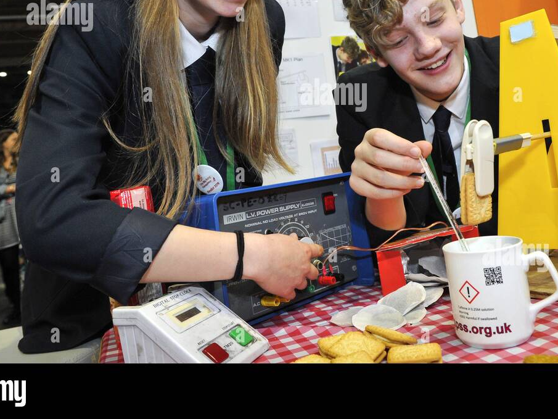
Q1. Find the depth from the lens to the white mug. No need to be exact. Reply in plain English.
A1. 63 centimetres or so.

